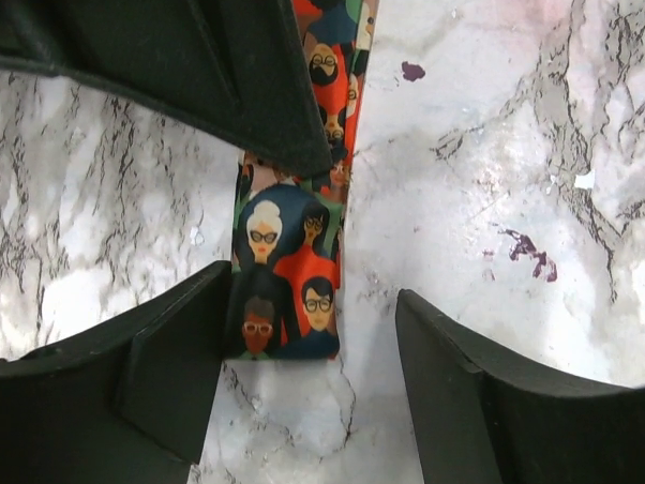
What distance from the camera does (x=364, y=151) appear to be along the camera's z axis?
0.163 metres

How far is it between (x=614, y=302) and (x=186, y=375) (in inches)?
5.70

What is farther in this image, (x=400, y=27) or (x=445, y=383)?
(x=400, y=27)

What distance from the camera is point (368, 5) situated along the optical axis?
16.6cm

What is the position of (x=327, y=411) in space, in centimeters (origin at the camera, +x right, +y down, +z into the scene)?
(0.2, 6.2, 15.1)

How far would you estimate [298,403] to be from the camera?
0.500 feet

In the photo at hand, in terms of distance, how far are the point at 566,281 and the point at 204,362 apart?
12.7cm

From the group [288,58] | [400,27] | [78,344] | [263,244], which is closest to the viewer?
[78,344]

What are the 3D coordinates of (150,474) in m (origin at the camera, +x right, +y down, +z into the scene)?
(-0.039, 0.053, 0.094)

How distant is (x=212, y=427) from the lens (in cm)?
15.4

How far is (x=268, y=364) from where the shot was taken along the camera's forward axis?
0.509 ft

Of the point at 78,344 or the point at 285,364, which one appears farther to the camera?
the point at 285,364

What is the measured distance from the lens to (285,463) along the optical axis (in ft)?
0.492

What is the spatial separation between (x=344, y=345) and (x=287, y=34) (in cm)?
10.4

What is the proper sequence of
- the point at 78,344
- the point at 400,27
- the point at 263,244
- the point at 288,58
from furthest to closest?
the point at 400,27 > the point at 263,244 > the point at 288,58 > the point at 78,344

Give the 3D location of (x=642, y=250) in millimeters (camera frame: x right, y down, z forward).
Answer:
(114, 3, 148)

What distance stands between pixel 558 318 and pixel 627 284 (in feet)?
0.089

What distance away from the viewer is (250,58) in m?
0.121

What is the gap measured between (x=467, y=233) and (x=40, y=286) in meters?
0.170

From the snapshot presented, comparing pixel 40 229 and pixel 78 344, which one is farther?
pixel 40 229

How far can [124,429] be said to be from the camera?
3.26 inches

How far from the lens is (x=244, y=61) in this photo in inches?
4.77

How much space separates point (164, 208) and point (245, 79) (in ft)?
0.225
